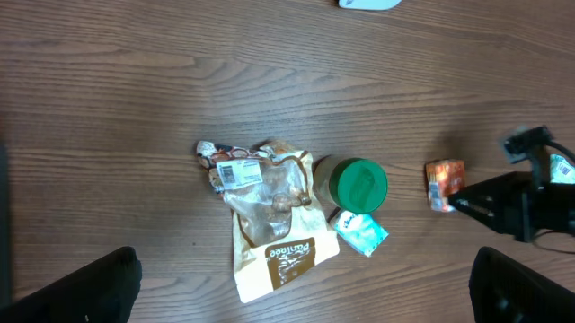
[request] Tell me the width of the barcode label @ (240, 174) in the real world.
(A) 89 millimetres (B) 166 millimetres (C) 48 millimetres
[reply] (C)
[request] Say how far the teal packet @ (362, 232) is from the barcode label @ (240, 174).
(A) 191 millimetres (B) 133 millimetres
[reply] (A)
